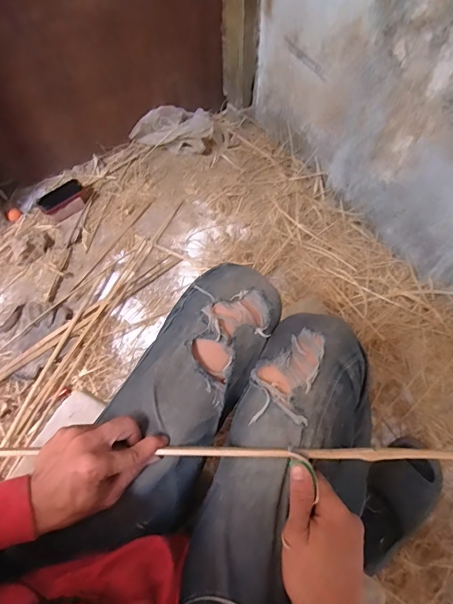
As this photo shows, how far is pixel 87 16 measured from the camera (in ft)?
3.179

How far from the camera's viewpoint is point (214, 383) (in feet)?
1.403

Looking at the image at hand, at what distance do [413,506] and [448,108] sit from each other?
74.2cm

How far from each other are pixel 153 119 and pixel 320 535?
1.199 meters

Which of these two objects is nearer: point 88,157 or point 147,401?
point 147,401

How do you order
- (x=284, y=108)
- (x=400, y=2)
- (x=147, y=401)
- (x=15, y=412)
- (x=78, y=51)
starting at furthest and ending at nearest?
(x=284, y=108) → (x=78, y=51) → (x=15, y=412) → (x=400, y=2) → (x=147, y=401)

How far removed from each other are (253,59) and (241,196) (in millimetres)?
415

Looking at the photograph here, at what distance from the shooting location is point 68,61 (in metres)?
1.017

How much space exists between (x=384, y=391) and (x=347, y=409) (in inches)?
19.77

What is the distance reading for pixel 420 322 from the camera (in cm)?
91.0

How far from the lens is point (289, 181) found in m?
1.120

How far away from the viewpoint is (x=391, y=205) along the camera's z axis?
957 millimetres

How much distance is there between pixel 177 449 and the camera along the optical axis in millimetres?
409

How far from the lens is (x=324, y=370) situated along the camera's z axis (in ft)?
1.377

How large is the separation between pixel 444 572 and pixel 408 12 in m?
1.019

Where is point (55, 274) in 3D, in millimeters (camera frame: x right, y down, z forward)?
(-458, -72, 1027)

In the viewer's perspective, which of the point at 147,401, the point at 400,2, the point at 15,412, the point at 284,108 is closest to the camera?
the point at 147,401

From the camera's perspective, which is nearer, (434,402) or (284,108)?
(434,402)

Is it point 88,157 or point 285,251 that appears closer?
point 285,251

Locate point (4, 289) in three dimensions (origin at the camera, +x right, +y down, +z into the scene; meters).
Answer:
(-0.596, -0.034, 1.029)

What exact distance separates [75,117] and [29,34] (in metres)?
0.233

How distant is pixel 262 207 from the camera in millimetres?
1111

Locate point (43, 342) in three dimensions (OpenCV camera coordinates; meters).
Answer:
(-0.441, 0.098, 0.925)
